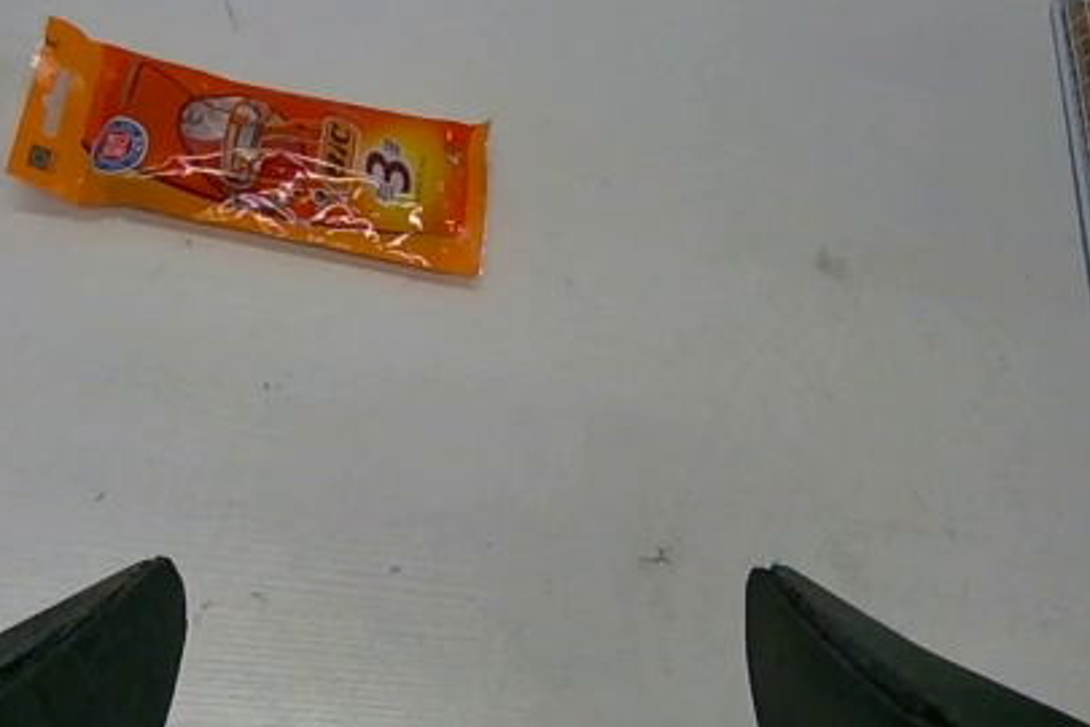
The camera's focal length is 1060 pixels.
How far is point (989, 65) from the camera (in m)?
0.56
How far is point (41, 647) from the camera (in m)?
0.11
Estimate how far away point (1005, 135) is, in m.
0.54
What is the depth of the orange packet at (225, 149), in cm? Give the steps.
Real size ≈ 18.3 cm
Endpoints: (29, 101), (484, 213)
Apparent size = √((484 - 29)² + (213 - 101)²) = 469 px
Depth = focal length · real size / apparent size = 1060 · 18.3 / 469 = 41.4 cm
